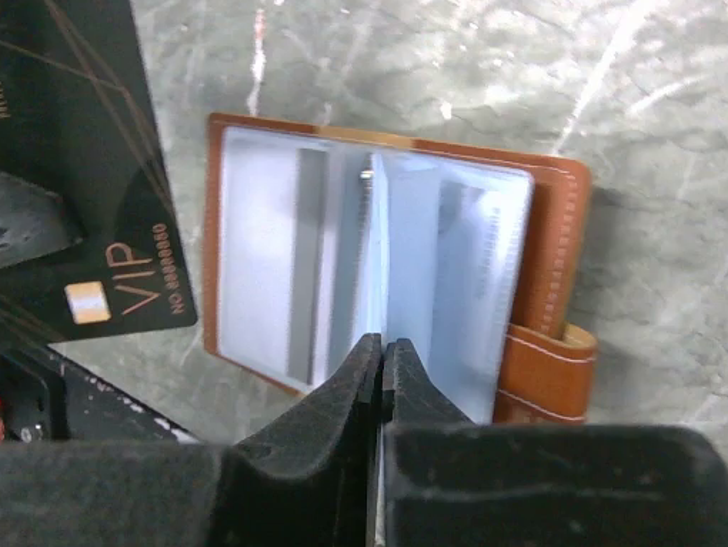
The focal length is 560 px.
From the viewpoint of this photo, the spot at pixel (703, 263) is 13.7 cm away.
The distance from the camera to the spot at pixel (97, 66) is 13.1 cm.
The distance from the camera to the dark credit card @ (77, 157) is 13.8 cm.
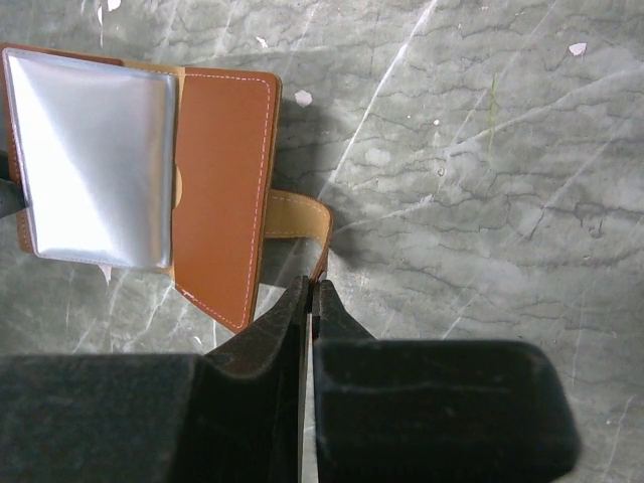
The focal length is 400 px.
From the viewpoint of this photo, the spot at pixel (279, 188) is 17.8 cm away.
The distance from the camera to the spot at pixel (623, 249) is 13.2 cm.
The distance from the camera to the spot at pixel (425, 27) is 14.0 cm.
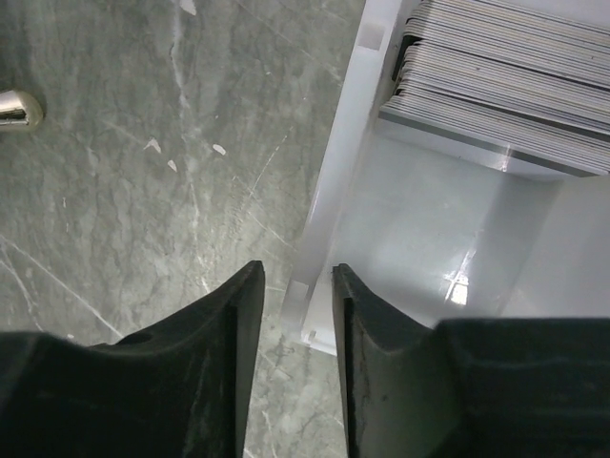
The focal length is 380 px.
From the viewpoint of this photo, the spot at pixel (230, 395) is 9.7 cm away.
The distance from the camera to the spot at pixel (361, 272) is 21.9 cm.
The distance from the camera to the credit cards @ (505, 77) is 12.8 cm.
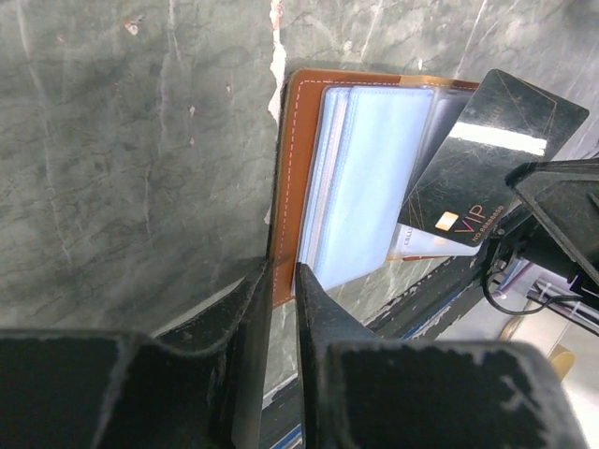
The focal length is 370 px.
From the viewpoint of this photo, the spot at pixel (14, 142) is 8.2 cm away.
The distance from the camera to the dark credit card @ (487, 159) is 17.6 cm.
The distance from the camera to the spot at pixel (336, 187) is 14.7 cm.
